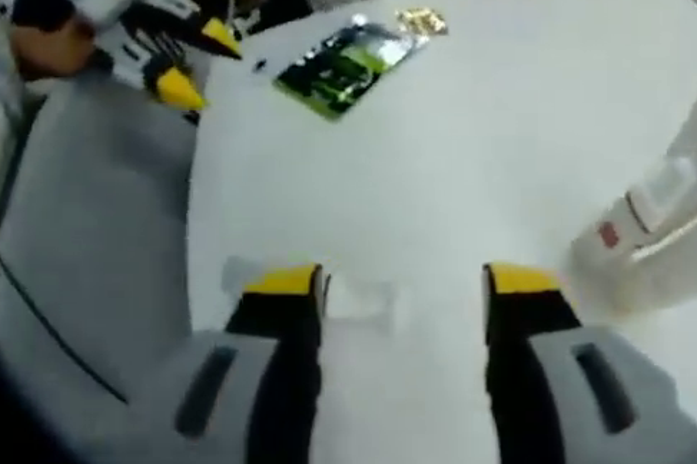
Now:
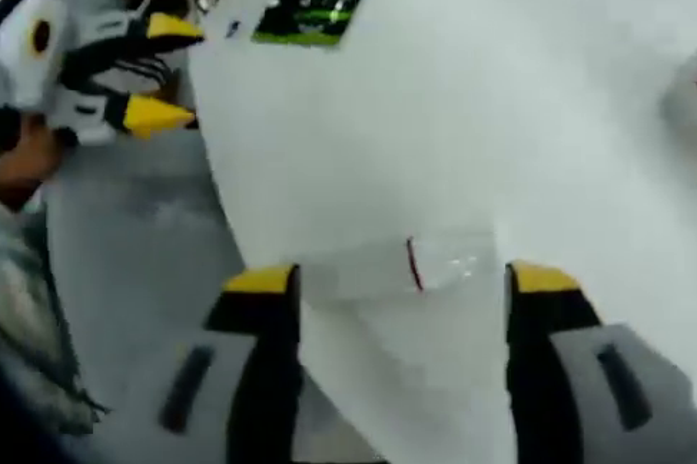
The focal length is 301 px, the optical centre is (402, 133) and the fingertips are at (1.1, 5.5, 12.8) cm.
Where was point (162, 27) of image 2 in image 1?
[214, 32]
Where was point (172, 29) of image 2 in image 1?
[220, 37]
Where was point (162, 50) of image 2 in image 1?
[199, 46]
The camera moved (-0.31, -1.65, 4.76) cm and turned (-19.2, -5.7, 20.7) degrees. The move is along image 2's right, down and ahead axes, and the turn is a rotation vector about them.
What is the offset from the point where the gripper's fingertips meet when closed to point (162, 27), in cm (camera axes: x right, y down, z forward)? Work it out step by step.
Match in image 1: (214, 32)
Lens distortion: too large to triangulate
Depth ≈ 15.6 cm
Right of the camera ≈ -17.5 cm
Down from the camera ≈ -7.7 cm
Offset = (right, down, depth) − fingertips = (-17.5, -7.7, 15.6) − (1.1, 5.5, 12.8) = (-18.6, -13.2, 2.8) cm
Between the fingers? no
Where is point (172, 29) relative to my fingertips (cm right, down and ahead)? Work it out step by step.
Match in image 1: (220, 37)
Lens distortion: too large to triangulate
Depth ≈ 16.1 cm
Right of the camera ≈ -16.8 cm
Down from the camera ≈ -7.6 cm
Offset = (right, down, depth) − fingertips = (-16.8, -7.6, 16.1) − (1.1, 5.5, 12.8) = (-17.9, -13.1, 3.3) cm
Between the fingers? no
